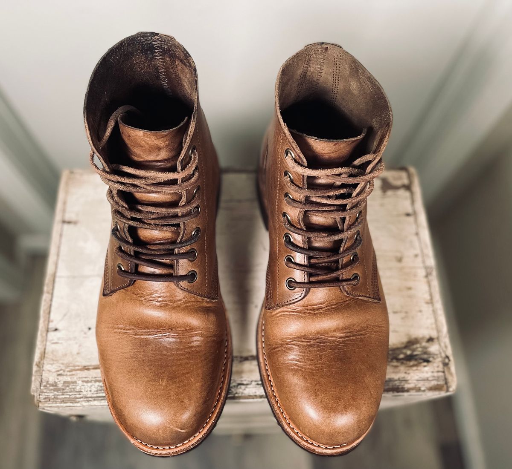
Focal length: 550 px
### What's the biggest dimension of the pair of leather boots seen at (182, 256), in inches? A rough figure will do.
13 in.

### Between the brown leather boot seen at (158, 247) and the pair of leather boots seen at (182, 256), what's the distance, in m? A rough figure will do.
0.02 m.

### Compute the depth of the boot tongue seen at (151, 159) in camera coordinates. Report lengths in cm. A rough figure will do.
41 cm.

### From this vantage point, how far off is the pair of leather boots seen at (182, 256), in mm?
429 mm.

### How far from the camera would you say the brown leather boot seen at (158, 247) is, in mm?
429 mm.

